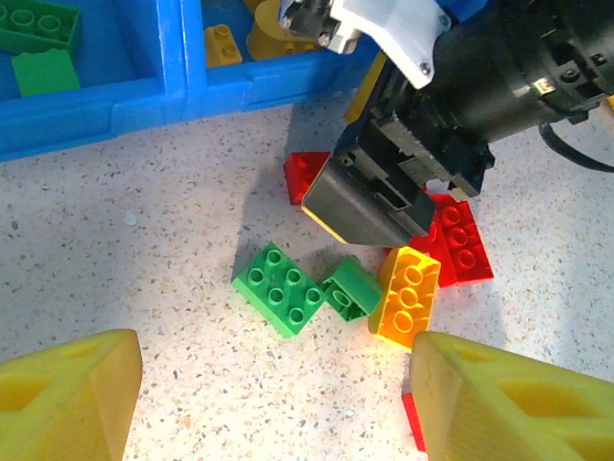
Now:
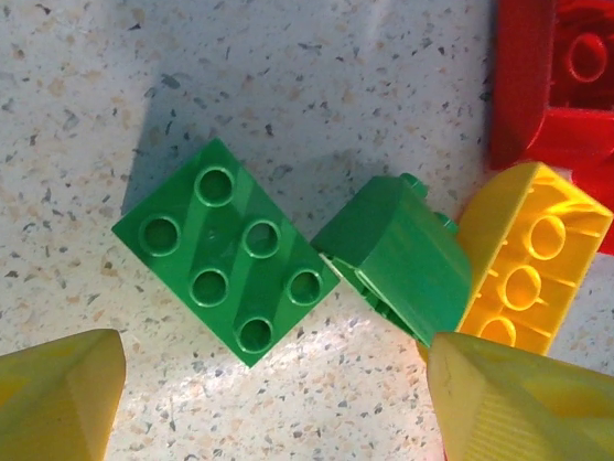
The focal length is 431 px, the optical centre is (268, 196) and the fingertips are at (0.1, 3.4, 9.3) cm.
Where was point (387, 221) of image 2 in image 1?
[347, 269]
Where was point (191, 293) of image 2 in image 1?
[270, 296]
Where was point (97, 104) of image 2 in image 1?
[219, 238]
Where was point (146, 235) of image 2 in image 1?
[251, 276]
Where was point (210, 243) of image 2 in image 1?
[274, 279]
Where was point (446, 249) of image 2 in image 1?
[373, 283]
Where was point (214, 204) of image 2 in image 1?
[274, 264]
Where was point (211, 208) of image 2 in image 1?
[273, 266]
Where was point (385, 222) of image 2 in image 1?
[346, 269]
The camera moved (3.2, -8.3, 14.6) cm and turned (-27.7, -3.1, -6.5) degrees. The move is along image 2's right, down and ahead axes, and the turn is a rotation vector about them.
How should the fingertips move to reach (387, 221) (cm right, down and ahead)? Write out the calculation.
In image 1: (347, 269)
Lens distortion: small
Corrected for the turn = (347, 269) rotated by (27.7, 3.1, 6.5) degrees = (378, 66)
Shift in y = 66 - 221 = -155 px
Pixels from centre = 66 - 196 = -130 px
Depth = (focal length * move down - pixels from centre * move ahead) / shift = (431 * (-8.3) - (-130) * 14.6) / (-155) = (-3577.3 - (-1898)) / (-155) = -1679.3 / (-155) = 10.8 cm
Right of the camera = (x - centre x) * depth / focal length = (387 - 268) * 10.8 / 431 = 3.0 cm
Down from the camera = (y - centre y) * depth / focal length = (221 - 196) * 10.8 / 431 = 0.6 cm
Offset = (right, down, depth) - fingertips = (3.0, 0.6, 10.8) - (0.1, 3.4, 9.3) = (2.9, -2.8, 1.5) cm
Between the fingers? no
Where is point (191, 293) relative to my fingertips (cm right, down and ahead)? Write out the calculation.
In image 1: (270, 296)
Lens distortion: small
Corrected for the turn = (270, 296) rotated by (27.7, 3.1, 6.5) degrees = (295, 85)
Shift in y = 85 - 293 = -208 px
Pixels from centre = 85 - 196 = -111 px
Depth = (focal length * move down - pixels from centre * move ahead) / shift = (431 * (-8.3) - (-111) * 14.6) / (-208) = (-3577.3 - (-1620.6)) / (-208) = -1956.7 / (-208) = 9.4 cm
Right of the camera = (x - centre x) * depth / focal length = (191 - 268) * 9.4 / 431 = -1.7 cm
Down from the camera = (y - centre y) * depth / focal length = (293 - 196) * 9.4 / 431 = 2.1 cm
Offset = (right, down, depth) - fingertips = (-1.7, 2.1, 9.4) - (0.1, 3.4, 9.3) = (-1.8, -1.3, 0.1) cm
Between the fingers? maybe
